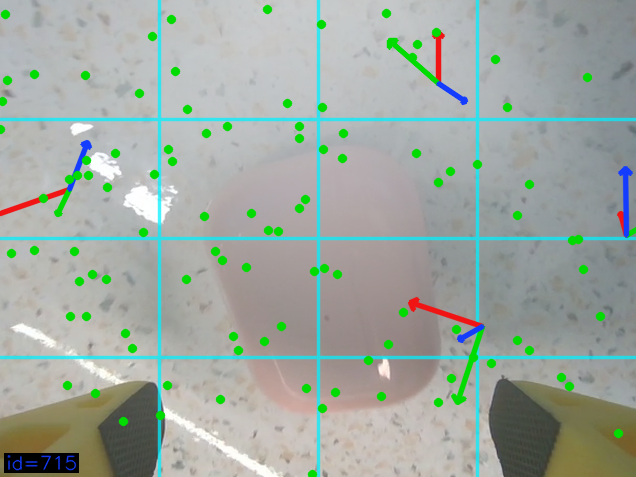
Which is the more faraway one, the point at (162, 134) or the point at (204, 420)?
Farther: the point at (204, 420)

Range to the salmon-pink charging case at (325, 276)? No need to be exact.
Estimated at 9 cm.

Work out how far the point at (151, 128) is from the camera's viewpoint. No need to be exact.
9 cm or so.

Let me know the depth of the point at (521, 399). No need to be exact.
About 8 cm from the camera.

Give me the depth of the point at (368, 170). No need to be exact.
About 9 cm.

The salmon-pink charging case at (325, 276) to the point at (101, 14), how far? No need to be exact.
That's roughly 7 cm.

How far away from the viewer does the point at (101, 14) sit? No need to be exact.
Its depth is about 8 cm.

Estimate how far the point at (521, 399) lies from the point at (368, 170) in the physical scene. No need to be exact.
It comes to 6 cm.

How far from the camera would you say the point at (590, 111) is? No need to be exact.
About 9 cm from the camera.

